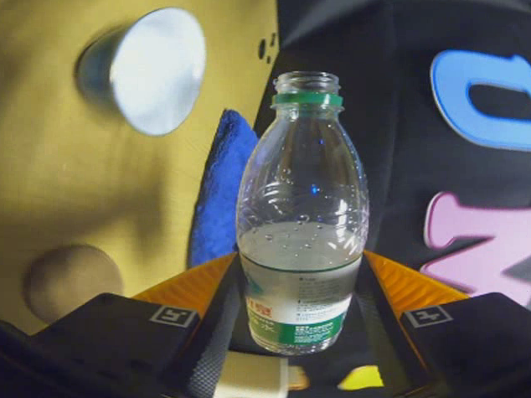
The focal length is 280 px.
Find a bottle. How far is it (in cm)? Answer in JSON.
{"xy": [304, 195], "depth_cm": 10.9}
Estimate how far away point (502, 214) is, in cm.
43.2
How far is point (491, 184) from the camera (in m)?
0.465
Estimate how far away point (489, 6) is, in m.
0.472
